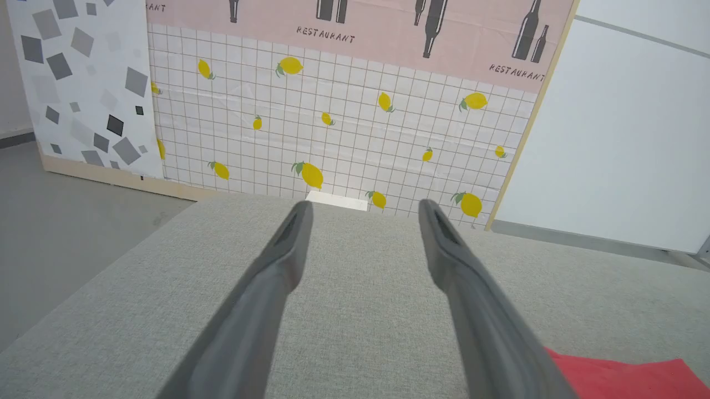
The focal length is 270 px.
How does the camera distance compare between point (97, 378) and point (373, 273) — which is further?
point (373, 273)

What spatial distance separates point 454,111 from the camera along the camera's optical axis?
34.11 inches

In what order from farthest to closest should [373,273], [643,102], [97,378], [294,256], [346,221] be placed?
1. [643,102]
2. [346,221]
3. [373,273]
4. [97,378]
5. [294,256]

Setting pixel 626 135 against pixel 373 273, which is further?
pixel 626 135

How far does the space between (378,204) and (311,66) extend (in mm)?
525

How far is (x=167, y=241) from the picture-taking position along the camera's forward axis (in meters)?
0.350

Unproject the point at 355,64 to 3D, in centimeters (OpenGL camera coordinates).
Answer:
(0.4, 38.9, -82.9)

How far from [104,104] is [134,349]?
1113 millimetres

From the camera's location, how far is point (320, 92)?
0.870 meters

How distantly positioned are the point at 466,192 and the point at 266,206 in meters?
0.759

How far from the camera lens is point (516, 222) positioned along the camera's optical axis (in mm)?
1197

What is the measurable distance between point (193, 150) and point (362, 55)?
0.696 metres

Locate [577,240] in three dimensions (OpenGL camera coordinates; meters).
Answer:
(1.022, -0.230, -1.200)

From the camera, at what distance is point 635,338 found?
0.287m

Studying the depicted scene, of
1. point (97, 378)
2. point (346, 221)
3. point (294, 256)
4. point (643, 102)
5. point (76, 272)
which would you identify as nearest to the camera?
point (294, 256)

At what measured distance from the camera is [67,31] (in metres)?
0.832

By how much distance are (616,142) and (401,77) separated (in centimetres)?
92.7

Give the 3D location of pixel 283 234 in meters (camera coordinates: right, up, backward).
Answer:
(-0.023, -0.015, -0.089)

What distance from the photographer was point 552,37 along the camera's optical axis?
2.514 ft

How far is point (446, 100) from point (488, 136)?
189 mm

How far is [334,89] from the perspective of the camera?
2.836 feet

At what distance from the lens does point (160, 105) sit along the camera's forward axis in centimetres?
92.6
